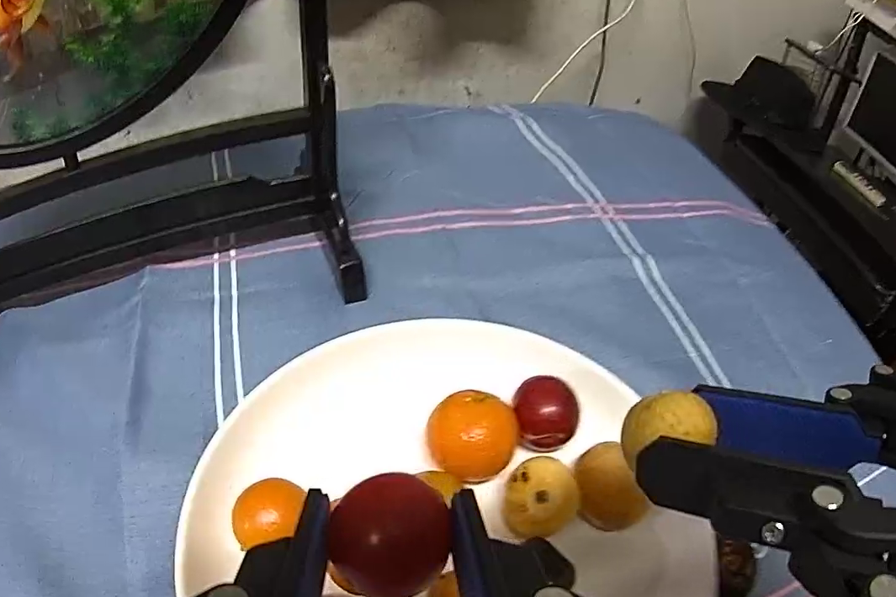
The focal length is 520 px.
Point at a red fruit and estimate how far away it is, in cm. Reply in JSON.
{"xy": [389, 541], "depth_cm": 10.9}
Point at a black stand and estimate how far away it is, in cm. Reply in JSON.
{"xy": [11, 275], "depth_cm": 31.4}
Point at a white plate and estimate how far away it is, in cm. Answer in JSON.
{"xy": [343, 415], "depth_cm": 27.7}
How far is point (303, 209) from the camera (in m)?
0.366
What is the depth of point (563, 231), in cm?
38.0
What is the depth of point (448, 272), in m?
0.361
